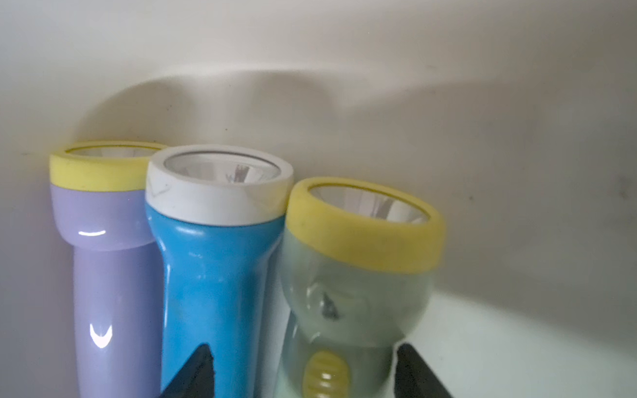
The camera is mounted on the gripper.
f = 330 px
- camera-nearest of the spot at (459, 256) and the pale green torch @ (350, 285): the pale green torch @ (350, 285)
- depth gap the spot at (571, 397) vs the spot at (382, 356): 2.1 centimetres
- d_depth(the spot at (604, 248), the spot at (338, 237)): 2.2 centimetres
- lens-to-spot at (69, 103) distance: 11.4 centimetres
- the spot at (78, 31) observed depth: 8.5 centimetres
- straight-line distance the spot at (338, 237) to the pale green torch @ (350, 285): 1.2 centimetres
